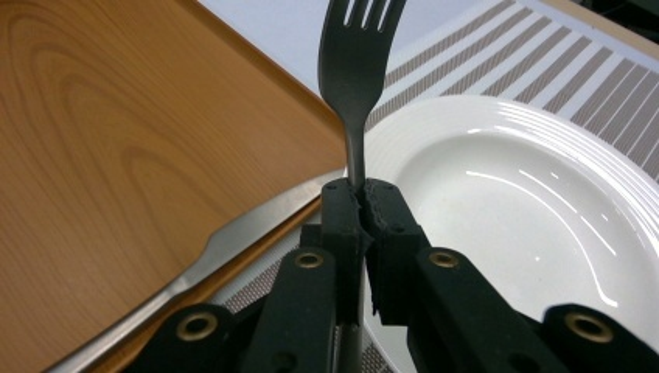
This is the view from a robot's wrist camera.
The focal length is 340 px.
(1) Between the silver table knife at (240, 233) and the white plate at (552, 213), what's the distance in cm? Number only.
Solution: 19.9
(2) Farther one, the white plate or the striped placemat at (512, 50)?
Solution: striped placemat
